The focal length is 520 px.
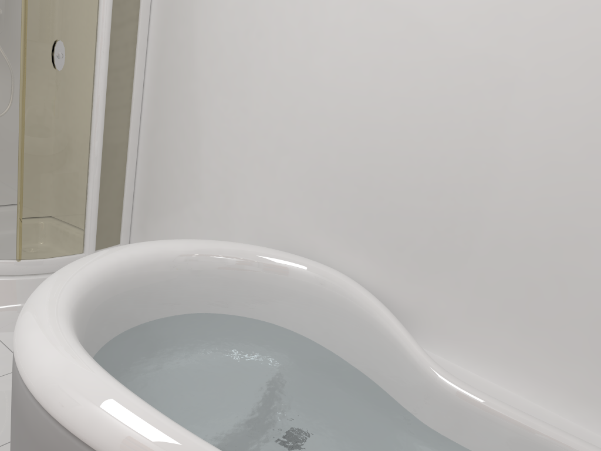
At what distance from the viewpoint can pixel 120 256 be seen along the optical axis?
4.84 feet

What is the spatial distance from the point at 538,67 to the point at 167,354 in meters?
1.24

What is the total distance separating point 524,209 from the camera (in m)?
1.39

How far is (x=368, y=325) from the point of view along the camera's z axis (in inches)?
60.3

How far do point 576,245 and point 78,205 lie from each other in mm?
1845

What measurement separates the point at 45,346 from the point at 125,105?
4.70 feet

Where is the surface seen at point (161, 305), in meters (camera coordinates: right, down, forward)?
(-0.43, 0.25, 1.60)

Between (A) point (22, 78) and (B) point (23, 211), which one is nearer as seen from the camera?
(A) point (22, 78)

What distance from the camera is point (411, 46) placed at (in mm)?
1519

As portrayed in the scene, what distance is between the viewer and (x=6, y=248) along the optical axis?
2.62 m

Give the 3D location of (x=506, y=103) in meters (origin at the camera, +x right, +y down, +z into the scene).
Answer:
(0.55, -0.32, 1.38)

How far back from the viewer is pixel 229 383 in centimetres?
136

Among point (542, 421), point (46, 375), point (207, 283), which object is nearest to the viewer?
point (46, 375)

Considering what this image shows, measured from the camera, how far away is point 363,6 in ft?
5.23

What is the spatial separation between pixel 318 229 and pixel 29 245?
1.19m

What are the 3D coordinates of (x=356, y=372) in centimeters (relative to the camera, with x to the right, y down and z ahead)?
(17, 43, 154)

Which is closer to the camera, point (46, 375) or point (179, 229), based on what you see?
point (46, 375)

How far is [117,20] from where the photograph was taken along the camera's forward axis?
2.05m

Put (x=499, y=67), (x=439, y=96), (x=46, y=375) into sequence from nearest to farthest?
(x=46, y=375) < (x=499, y=67) < (x=439, y=96)

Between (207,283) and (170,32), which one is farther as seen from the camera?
(170,32)

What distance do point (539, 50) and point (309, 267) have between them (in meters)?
0.89

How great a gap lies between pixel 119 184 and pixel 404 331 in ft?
4.84

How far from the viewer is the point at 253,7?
1851 millimetres
